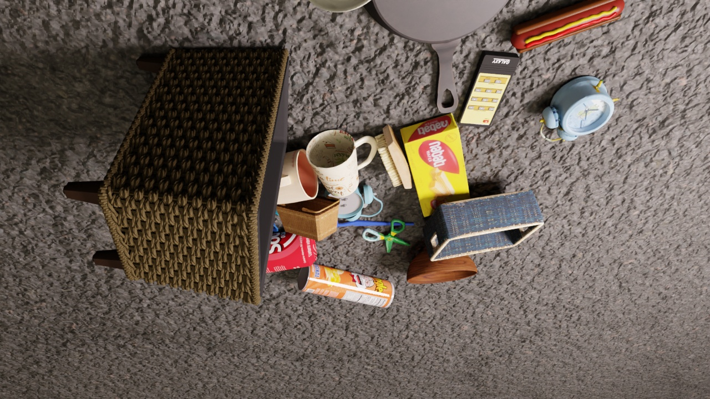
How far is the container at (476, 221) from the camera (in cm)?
96.0
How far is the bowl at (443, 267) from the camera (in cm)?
107.4
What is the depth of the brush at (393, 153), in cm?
86.7
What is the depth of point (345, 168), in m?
0.817
